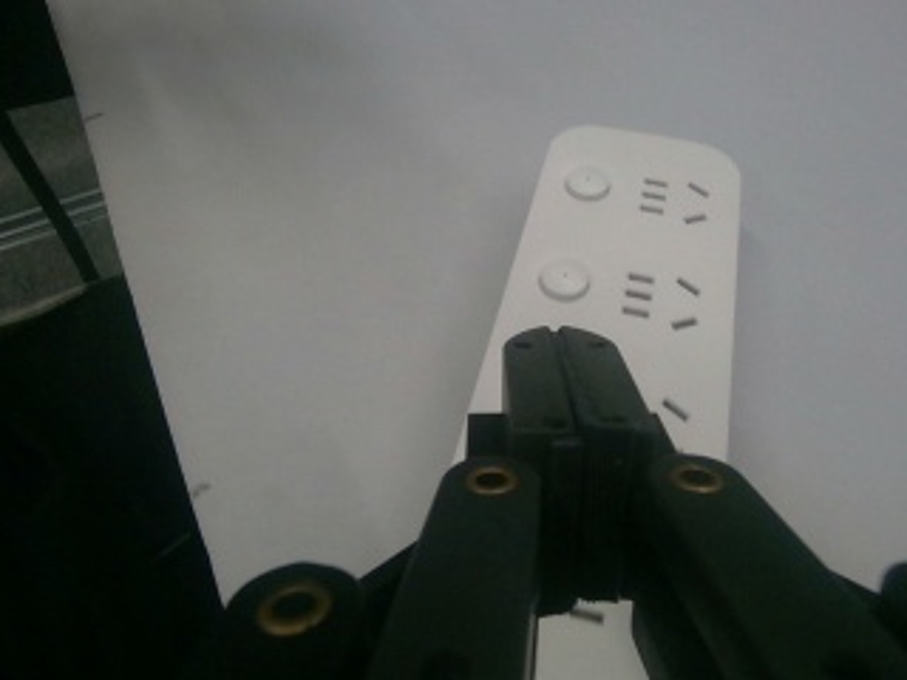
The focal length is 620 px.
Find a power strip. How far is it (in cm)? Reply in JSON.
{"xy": [622, 276], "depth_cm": 18.7}
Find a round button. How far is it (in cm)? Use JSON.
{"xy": [565, 279], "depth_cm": 18.3}
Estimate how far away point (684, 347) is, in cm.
17.3
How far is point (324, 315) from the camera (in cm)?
21.7
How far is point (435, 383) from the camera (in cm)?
20.3
